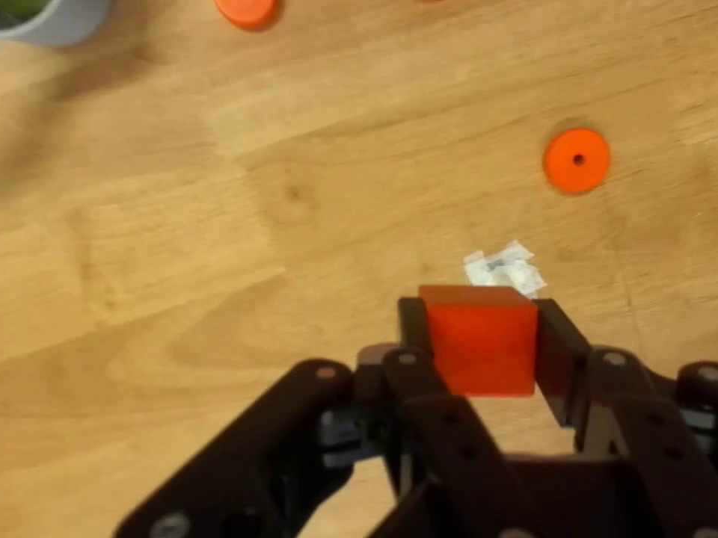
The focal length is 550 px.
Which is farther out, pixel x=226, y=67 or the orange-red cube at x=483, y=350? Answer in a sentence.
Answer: Pixel x=226, y=67 is further.
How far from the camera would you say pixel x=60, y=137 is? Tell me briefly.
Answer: Roughly 343 millimeters.
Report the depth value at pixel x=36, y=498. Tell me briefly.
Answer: About 396 millimeters.
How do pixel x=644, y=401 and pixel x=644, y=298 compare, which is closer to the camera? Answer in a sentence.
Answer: That would be pixel x=644, y=401.
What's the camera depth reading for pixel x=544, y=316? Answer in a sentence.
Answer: The depth is 152 millimeters.
